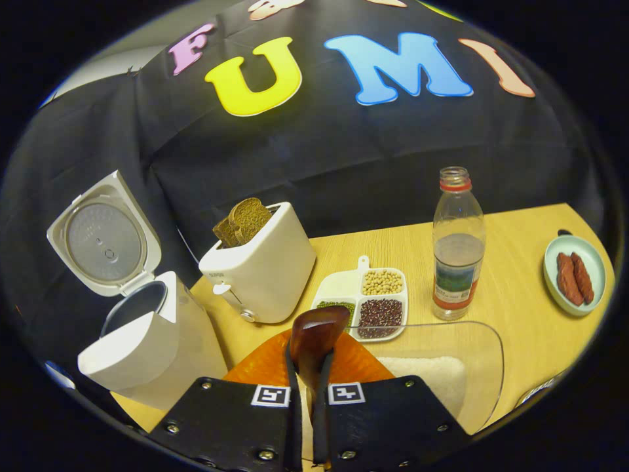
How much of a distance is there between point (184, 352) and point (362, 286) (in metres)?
0.309

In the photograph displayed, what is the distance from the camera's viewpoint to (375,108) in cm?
42.5

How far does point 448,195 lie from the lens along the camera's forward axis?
0.169 metres

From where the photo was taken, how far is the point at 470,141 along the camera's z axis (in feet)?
1.235

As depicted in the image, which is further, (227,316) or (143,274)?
(227,316)

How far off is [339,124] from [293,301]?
48.7 cm

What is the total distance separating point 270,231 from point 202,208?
53.1 centimetres

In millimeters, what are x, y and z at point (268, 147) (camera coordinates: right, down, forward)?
(-132, -294, 556)

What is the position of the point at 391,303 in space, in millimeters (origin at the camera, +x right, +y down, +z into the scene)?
(125, 123, 308)

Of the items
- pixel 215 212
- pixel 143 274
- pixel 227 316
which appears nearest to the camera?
pixel 143 274

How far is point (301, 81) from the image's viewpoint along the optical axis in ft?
1.406

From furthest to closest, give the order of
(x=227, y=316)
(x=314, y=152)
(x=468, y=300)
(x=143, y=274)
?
(x=314, y=152)
(x=227, y=316)
(x=143, y=274)
(x=468, y=300)

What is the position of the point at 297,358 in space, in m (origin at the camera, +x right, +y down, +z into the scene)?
(-0.009, 0.077, 0.099)

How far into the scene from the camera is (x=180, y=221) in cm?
74.5

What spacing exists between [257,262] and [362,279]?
0.199 m

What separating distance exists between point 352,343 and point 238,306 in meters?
0.283

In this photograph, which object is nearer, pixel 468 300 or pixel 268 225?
pixel 468 300

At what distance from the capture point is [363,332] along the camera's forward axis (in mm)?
271

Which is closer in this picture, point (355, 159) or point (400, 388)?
point (400, 388)

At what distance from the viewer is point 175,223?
749 millimetres

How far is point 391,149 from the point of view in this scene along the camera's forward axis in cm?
46.9

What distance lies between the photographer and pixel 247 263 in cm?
28.6

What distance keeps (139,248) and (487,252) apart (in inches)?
27.03
